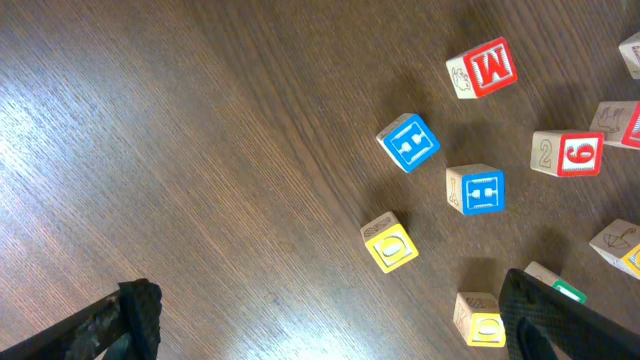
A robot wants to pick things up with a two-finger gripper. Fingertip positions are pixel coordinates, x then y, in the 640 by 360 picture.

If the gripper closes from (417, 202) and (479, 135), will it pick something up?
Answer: No

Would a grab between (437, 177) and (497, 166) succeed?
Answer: Yes

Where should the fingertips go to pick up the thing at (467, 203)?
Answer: [[440, 218], [498, 150]]

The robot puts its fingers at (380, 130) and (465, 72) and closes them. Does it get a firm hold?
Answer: No

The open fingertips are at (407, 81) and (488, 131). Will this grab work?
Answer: No

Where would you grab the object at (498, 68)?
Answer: [[420, 86], [526, 57]]

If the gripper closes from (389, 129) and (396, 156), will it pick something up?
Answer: No

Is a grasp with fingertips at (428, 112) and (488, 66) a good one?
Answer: No

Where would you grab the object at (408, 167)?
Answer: [[375, 161], [431, 117]]

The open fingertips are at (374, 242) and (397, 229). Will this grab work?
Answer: No

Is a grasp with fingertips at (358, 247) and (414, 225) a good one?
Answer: Yes

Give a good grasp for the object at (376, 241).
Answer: [[358, 252], [414, 219]]

